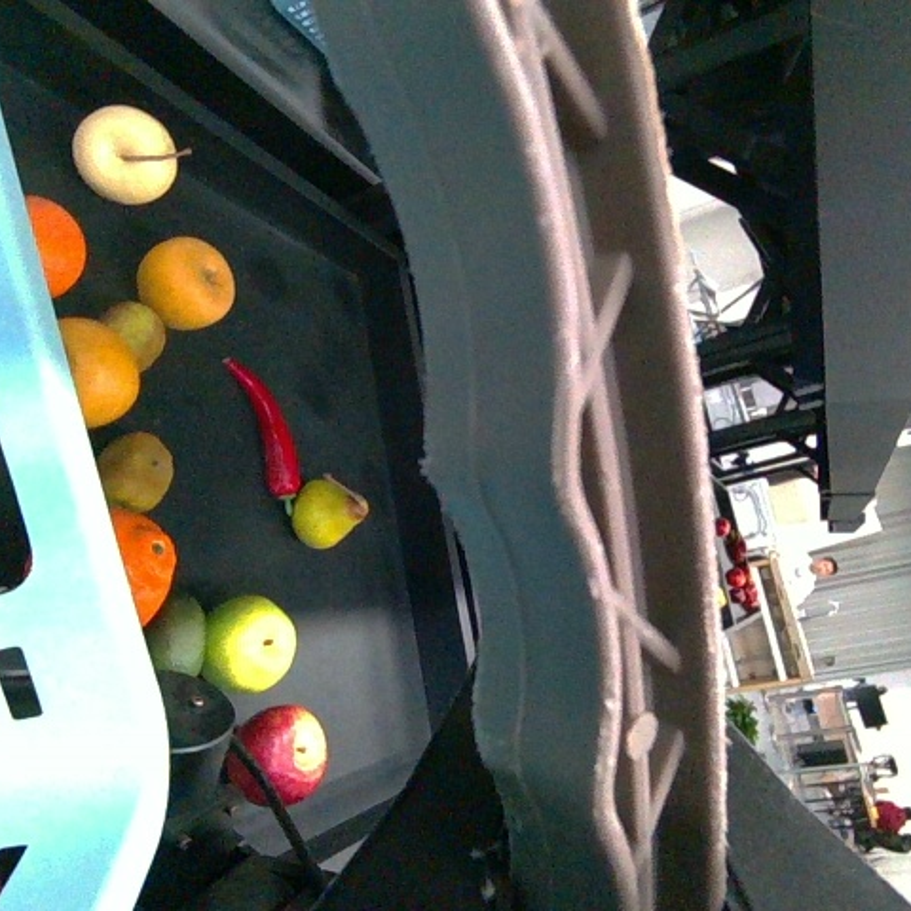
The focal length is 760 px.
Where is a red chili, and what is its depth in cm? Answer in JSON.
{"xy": [268, 433], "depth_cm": 76.0}
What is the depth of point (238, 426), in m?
0.747
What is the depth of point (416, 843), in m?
0.063
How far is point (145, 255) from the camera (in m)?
0.689
